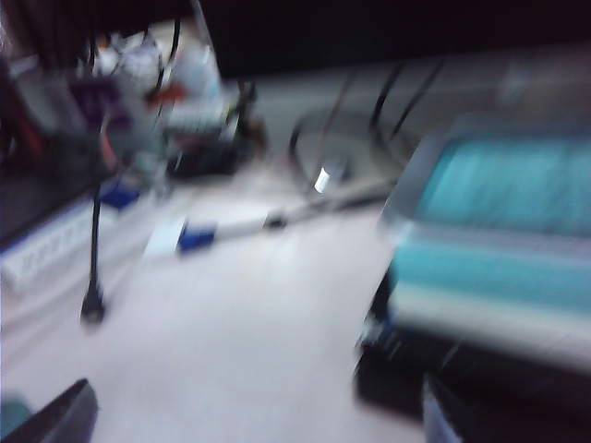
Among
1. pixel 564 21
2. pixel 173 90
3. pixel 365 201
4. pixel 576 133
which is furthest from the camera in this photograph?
pixel 173 90

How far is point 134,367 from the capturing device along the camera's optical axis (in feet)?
1.157

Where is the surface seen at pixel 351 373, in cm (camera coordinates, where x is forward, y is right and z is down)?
(30.5, 3.6, 11.1)

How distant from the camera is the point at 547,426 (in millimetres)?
222

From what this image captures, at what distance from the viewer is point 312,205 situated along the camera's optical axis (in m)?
0.502

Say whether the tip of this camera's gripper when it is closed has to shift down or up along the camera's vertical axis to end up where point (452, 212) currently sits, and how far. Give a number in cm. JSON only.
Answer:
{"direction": "up", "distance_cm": 4.2}

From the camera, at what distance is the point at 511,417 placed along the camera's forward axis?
0.757 ft

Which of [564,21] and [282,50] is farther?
[282,50]

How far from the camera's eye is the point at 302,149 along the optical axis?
530mm

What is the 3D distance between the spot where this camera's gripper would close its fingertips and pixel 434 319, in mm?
187

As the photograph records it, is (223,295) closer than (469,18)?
No

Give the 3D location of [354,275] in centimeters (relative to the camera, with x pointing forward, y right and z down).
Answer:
(38.7, 4.9, 5.1)

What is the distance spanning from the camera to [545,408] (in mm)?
222

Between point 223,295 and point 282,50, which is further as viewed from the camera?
point 223,295

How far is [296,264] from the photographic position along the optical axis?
0.417 m

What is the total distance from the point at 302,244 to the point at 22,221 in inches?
17.61

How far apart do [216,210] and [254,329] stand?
8.67 inches

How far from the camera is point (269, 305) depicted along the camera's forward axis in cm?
37.9

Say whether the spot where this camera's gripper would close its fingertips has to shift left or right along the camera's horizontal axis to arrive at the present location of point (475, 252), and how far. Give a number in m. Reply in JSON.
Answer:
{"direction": "right", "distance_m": 0.105}

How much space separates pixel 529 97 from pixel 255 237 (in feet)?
0.969

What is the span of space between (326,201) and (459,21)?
29.4cm

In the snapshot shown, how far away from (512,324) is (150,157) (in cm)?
58.9

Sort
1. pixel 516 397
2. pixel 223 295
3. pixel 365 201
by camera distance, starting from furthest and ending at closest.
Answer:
1. pixel 365 201
2. pixel 223 295
3. pixel 516 397

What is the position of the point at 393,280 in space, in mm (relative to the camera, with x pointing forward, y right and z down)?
(267, 59, 38)

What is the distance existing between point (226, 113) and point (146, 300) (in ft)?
1.075

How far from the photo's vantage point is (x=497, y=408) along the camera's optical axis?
0.235m

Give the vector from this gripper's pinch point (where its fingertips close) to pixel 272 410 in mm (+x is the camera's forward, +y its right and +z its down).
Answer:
(199, -11, 96)
